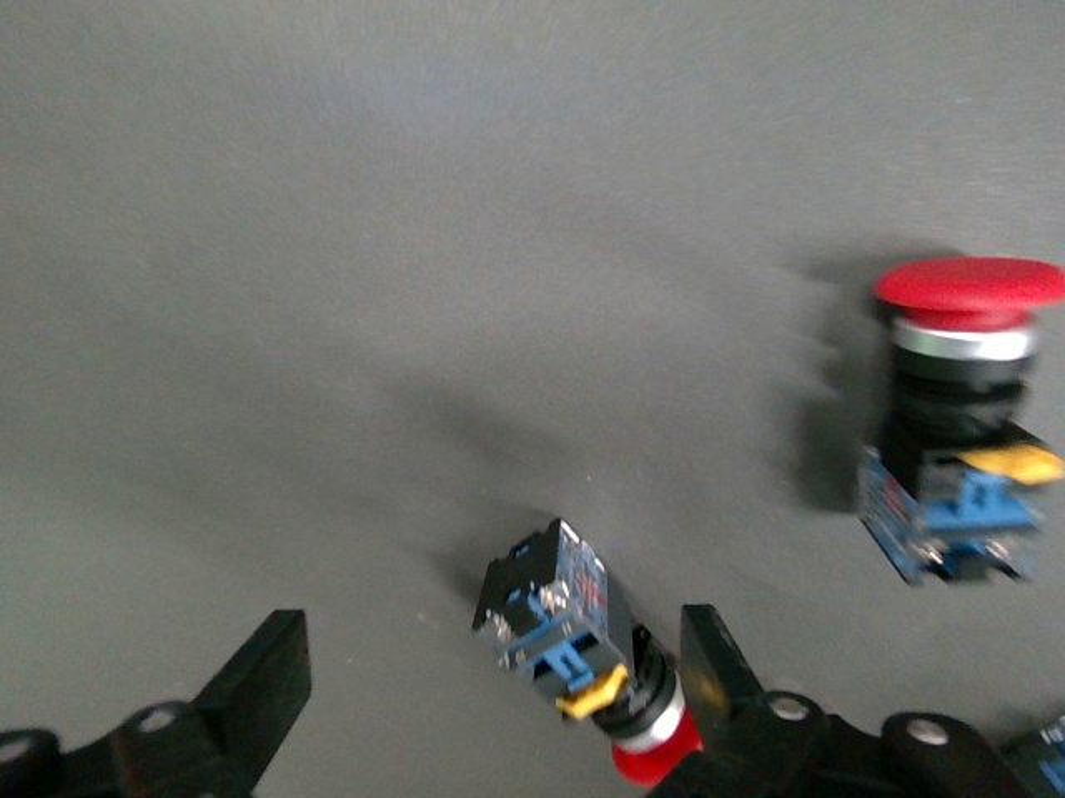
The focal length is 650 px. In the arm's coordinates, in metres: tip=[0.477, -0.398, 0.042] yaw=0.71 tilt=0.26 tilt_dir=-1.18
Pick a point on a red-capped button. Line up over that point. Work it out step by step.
Red-capped button: pixel (977, 295)
Spot straight below the gripper: (504, 614)
Error right in the picture ≈ 0.111 m
Error up in the picture ≈ 0.086 m
Picture right, in the arm's axes = (cos(yaw), sin(yaw)) = (cos(0.71), sin(0.71)) = (0.758, 0.652)
Picture up, in the arm's axes = (-sin(yaw), cos(yaw)) = (-0.652, 0.758)
Move = error right · picture right + error up · picture up = 0.111 · (0.758, 0.652) + 0.086 · (-0.652, 0.758) = (0.028, 0.138) m
Goal = tip + move = (0.477, -0.398) + (0.028, 0.138) = (0.505, -0.260) m
Length of the move = √(0.028² + 0.138²) = 0.141 m
Lined up to begin with (within 0.02 m)? 0.141 ≥ 0.02, so no
